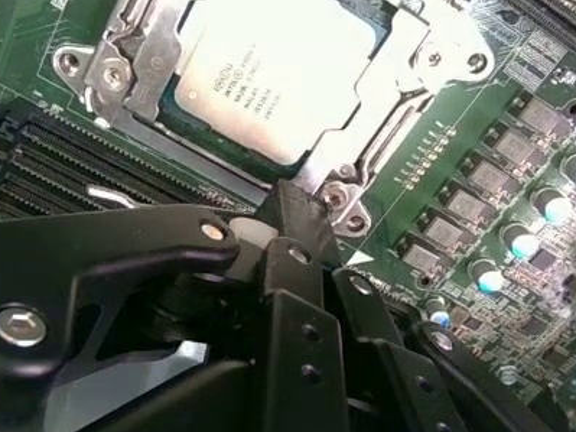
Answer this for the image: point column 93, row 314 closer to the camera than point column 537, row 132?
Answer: Yep.
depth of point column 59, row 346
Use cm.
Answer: About 6.9 cm.
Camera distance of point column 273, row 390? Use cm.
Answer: About 7.5 cm.
